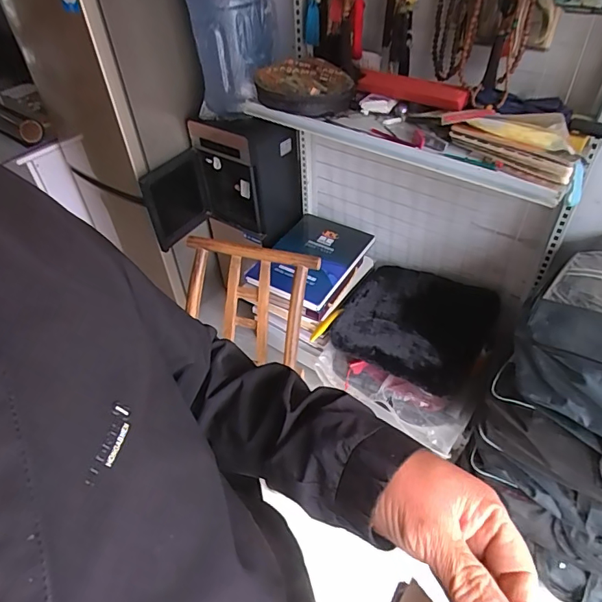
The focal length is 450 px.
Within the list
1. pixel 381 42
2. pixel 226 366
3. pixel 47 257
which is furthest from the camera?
pixel 381 42

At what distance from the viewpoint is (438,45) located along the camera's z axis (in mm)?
1189

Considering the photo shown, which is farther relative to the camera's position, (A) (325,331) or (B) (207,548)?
(A) (325,331)

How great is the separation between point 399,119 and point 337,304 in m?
0.681

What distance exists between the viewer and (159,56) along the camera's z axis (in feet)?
5.029

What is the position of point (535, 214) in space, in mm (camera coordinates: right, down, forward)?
(703, -260, 1362)

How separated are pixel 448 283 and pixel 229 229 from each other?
0.901m

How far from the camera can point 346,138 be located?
1.201 meters

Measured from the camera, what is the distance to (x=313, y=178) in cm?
185.2

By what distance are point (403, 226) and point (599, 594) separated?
1.252 m

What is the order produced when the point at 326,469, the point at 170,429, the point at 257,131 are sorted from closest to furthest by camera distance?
the point at 170,429 → the point at 326,469 → the point at 257,131

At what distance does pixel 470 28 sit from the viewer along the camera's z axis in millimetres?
1067

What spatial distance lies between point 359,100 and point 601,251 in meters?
0.765

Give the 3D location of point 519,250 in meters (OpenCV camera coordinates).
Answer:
(0.719, -0.166, 1.496)

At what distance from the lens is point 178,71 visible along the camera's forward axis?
151.7cm

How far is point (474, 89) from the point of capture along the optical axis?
43.93 inches

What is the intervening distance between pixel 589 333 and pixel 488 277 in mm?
716

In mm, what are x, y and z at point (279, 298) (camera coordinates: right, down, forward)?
(-77, -10, 1617)

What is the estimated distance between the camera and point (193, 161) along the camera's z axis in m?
1.711

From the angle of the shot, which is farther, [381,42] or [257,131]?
[257,131]

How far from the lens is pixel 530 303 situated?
108.0 centimetres

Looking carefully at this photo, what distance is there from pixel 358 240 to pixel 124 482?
5.235 ft
